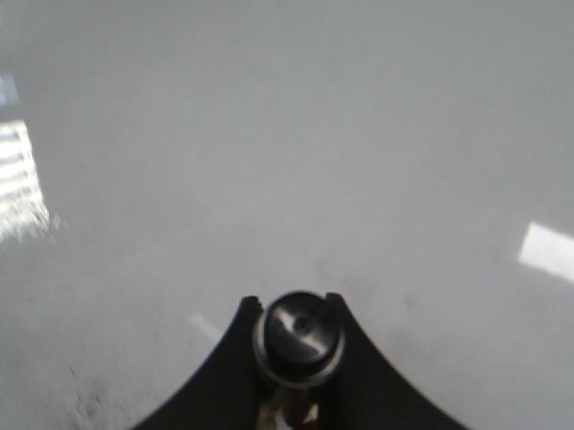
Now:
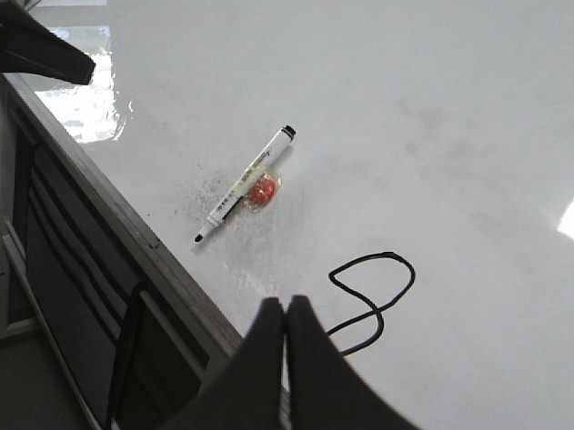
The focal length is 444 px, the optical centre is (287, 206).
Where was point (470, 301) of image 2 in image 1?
out of view
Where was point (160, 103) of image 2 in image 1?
[23, 260]
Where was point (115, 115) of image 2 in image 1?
out of view
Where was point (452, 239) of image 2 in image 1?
out of view
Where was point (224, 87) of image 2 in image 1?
[101, 237]
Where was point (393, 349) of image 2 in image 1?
out of view
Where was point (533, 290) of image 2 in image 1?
out of view
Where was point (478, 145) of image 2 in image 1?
[428, 330]
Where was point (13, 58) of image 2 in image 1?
moved
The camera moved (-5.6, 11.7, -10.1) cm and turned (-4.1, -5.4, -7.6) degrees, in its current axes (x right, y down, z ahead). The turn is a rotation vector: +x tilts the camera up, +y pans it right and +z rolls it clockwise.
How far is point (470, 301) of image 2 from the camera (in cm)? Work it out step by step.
In image 1: out of view, so can't triangulate
Depth: about 31.3 cm
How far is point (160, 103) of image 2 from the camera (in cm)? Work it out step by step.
In image 1: (23, 260)
Lens distortion: small
Corrected for the turn = (23, 260) rotated by (4.1, 5.4, 7.6) degrees = (75, 195)
Shift in y = 195 - 103 = 92 px
Pixels from centre = 195 - 206 = -11 px
Depth = (focal length * move down - pixels from centre * move ahead) / shift = (444 * 11.7 - (-11) * (-10.1)) / 92 = (5194.8 - 111.1) / 92 = 5083.7 / 92 = 55.3 cm
